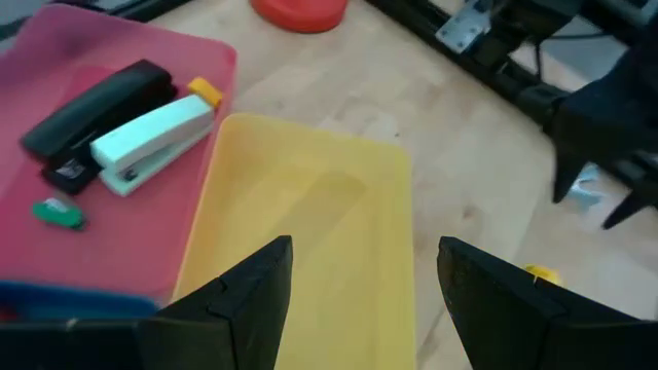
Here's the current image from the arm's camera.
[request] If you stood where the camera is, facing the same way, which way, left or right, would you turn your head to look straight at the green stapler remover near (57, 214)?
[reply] Left.
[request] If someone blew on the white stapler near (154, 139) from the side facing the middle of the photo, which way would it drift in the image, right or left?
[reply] Left.
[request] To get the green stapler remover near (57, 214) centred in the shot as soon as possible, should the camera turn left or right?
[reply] Left.
